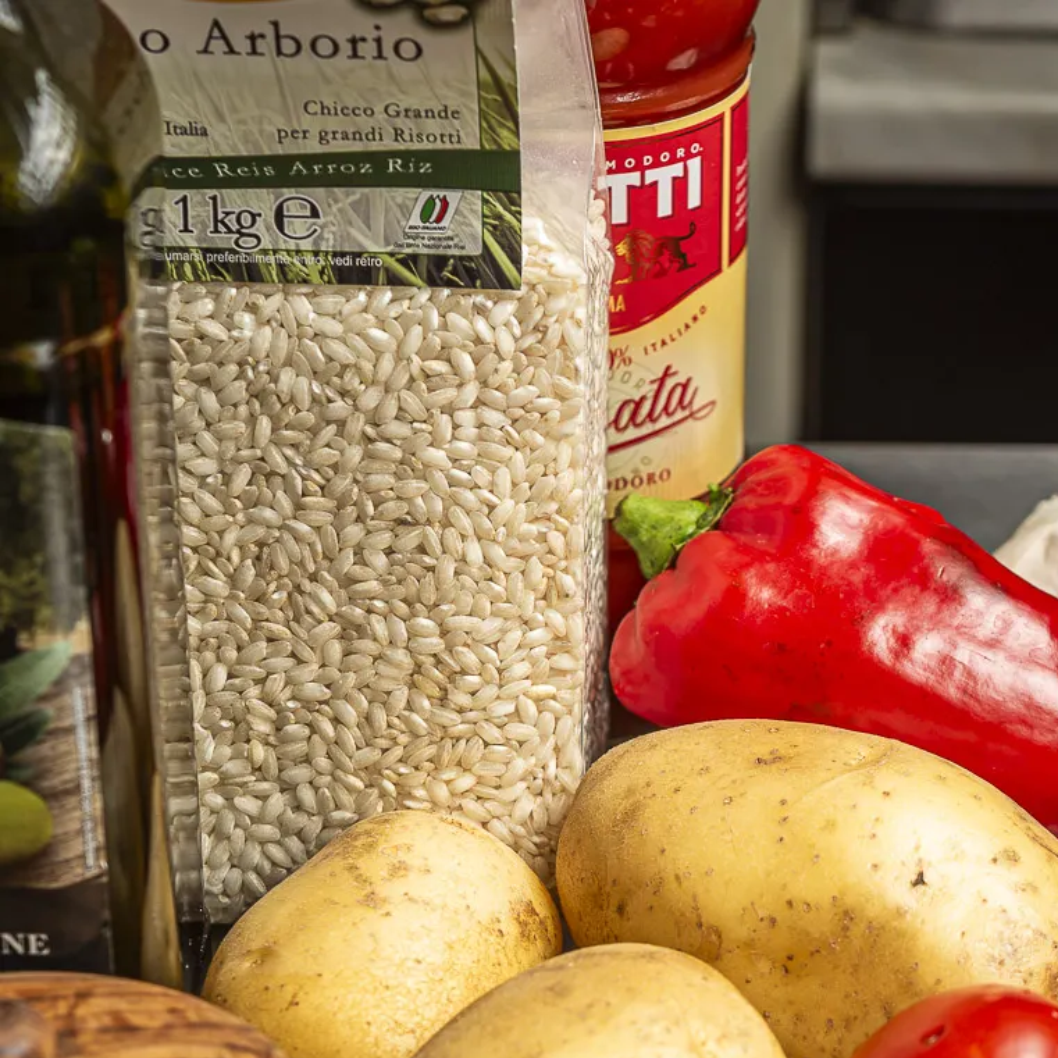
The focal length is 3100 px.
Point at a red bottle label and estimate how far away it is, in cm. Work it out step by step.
Position in the image: (677, 302)
Endpoints: (668, 495), (684, 116)
Apparent size = √((684 - 668)² + (495 - 116)²) = 379 px
Real size ≈ 9.2 cm
Depth = focal length · real size / apparent size = 3100 · 9.2 / 379 = 75.3 cm
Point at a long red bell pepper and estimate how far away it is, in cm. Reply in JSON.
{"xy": [925, 651], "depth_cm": 72.2}
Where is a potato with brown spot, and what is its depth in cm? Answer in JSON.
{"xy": [832, 879], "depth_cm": 62.5}
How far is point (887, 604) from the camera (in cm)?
72.3
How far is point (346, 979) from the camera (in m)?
0.62
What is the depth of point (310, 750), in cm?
66.9
